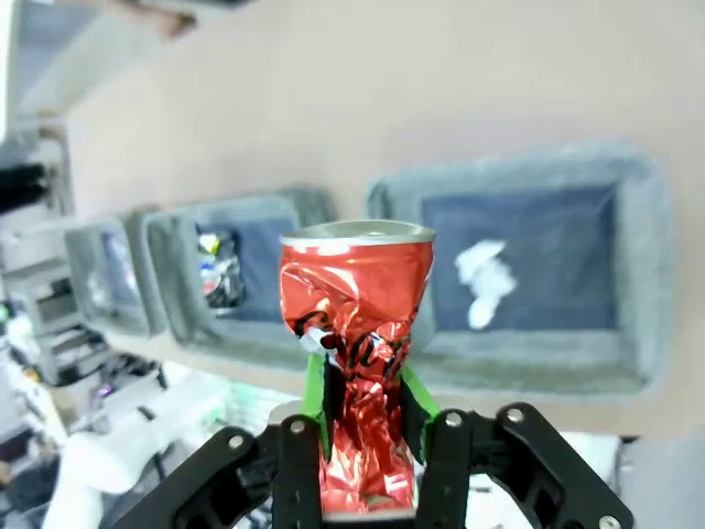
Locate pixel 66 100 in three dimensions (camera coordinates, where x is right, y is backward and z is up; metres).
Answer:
(-2.122, -2.293, 1.302)

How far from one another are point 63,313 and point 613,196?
99.77 inches

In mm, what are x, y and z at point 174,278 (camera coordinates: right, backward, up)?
(-278, -602, -6)

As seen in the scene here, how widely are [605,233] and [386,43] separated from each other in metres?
0.309

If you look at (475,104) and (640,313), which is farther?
(475,104)

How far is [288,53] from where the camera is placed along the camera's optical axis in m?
0.457

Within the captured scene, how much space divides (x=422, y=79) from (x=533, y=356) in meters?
0.323

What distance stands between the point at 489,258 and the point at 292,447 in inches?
12.80

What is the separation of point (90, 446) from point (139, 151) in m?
0.611

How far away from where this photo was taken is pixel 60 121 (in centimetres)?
222.8

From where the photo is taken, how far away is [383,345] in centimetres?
13.1

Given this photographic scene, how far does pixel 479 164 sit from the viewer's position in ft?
1.078

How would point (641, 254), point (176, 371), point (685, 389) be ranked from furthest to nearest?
point (176, 371) → point (685, 389) → point (641, 254)

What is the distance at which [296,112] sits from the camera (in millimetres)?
475

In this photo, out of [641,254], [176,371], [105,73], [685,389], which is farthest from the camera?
[105,73]

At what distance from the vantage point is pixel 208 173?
57.0 cm

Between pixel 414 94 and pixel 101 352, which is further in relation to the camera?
pixel 101 352

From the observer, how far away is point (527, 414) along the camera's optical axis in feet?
0.328

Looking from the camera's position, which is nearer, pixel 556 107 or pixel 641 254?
pixel 641 254

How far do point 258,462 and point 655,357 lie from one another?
1.154 feet

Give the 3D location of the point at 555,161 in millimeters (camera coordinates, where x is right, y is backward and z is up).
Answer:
(172, -298, 94)

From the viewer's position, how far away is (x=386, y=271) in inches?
4.94

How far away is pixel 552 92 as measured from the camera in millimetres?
338
